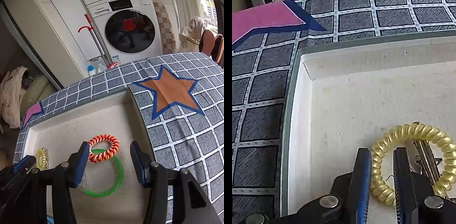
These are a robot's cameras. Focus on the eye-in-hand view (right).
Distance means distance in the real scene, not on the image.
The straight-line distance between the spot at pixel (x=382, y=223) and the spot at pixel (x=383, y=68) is 12.2 centimetres.
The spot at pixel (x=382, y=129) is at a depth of 16.9 centimetres.
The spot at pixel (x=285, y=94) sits 20.7 centimetres from the camera.
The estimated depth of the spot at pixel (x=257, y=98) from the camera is 21.1 centimetres.
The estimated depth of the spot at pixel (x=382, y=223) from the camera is 13.3 centimetres.
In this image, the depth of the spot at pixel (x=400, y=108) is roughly 17.5 centimetres.
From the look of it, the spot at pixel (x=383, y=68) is 19.6 centimetres from the camera.
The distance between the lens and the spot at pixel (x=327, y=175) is 15.7 centimetres.
